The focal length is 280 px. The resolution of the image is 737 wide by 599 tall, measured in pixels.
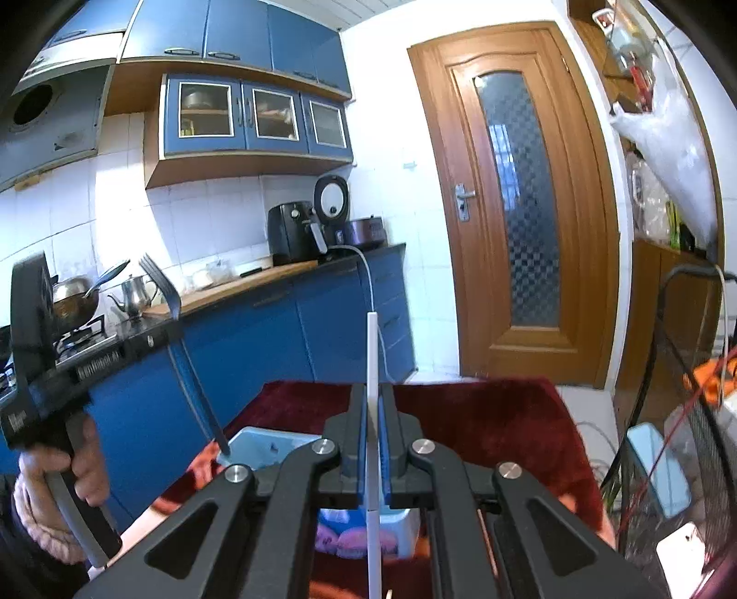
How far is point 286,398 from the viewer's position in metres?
0.526

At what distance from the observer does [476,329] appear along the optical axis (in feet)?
4.602

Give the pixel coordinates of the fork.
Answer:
(169, 295)

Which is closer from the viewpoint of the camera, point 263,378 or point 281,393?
point 281,393

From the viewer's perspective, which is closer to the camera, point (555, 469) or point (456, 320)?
point (555, 469)

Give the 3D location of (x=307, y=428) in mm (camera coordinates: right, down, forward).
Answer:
(-100, 176, 431)

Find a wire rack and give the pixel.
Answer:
(682, 415)

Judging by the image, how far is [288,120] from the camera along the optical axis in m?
1.063

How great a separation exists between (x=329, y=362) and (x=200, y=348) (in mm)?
538

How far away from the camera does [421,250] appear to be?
1465 millimetres

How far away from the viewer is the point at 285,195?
1.447 metres

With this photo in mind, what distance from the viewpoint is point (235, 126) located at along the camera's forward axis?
2.786 feet

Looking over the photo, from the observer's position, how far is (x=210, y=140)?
0.779 metres

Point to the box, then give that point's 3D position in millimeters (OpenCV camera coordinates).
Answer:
(272, 447), at (-107, 141, 278)

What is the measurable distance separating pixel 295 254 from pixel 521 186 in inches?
41.94

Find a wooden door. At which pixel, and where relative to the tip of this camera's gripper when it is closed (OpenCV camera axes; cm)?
[521, 208], offset (69.0, -54.6, 95.1)

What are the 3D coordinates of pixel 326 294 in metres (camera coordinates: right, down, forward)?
(-0.166, -0.100, 1.082)

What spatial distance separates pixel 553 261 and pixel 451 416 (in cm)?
107.5

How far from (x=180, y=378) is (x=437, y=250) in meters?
1.279

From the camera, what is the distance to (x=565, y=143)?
0.835m

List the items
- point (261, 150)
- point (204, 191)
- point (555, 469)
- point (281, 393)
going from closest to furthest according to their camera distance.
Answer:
1. point (555, 469)
2. point (281, 393)
3. point (261, 150)
4. point (204, 191)

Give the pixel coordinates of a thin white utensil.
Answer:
(372, 350)
